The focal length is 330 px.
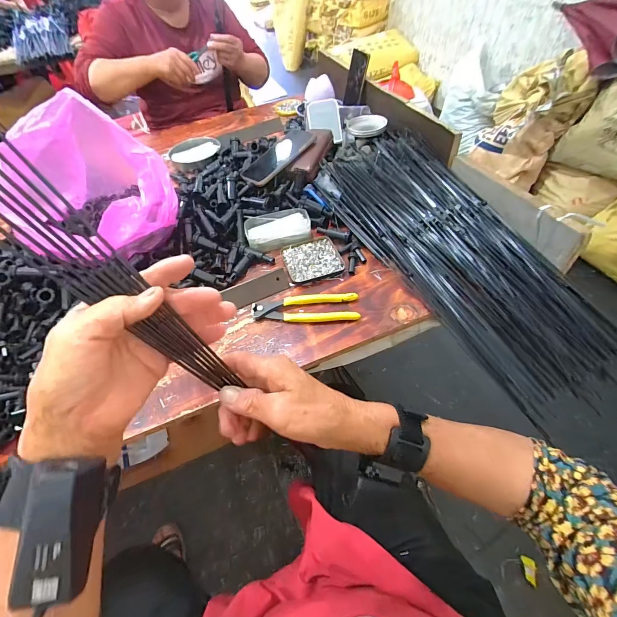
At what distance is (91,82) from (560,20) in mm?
1847

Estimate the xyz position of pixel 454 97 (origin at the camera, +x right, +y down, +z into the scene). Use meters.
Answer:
(0.711, -1.023, 1.620)

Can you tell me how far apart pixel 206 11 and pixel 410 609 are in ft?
4.776

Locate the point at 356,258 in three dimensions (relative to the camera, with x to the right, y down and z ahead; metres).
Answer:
(0.084, -0.088, 0.584)

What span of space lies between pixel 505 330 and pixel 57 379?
50.4cm

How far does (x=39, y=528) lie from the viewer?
0.167m

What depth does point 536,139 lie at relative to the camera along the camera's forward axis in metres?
1.265

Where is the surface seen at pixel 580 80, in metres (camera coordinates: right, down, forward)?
(0.929, -0.781, 1.140)

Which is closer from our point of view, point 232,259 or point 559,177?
point 232,259

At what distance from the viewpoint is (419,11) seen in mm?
2074

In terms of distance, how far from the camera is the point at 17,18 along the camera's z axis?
1.705 m

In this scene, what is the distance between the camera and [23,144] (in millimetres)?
509

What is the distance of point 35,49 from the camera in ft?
4.794

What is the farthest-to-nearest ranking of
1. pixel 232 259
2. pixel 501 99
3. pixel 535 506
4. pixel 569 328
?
pixel 501 99 → pixel 232 259 → pixel 569 328 → pixel 535 506

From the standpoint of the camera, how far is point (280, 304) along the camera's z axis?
531mm

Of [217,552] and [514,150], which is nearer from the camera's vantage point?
[217,552]

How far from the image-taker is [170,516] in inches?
38.87

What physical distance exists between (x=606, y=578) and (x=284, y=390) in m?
0.238

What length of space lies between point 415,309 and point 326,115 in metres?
0.492

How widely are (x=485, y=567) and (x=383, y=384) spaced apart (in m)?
0.547

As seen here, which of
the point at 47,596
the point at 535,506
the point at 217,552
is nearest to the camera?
the point at 47,596

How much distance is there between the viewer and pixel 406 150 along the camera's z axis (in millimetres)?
652

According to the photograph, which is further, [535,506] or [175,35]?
[175,35]
